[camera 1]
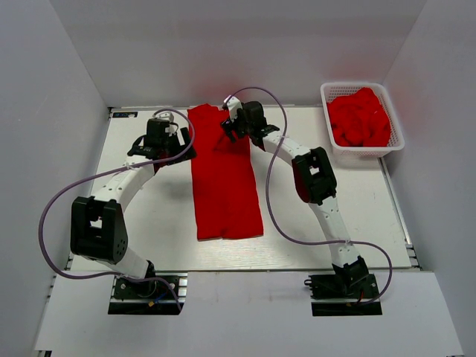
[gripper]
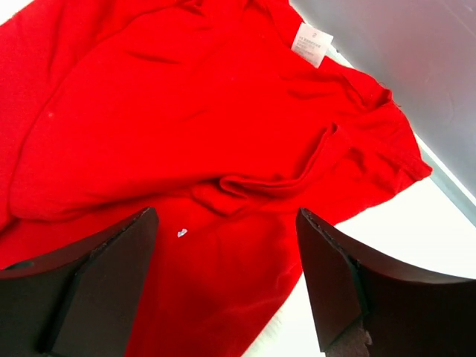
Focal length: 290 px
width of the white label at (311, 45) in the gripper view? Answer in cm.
2.6
